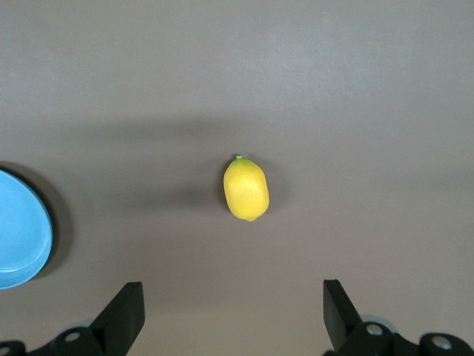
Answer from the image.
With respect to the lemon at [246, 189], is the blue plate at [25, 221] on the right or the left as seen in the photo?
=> left
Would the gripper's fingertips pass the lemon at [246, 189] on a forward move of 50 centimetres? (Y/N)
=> Y
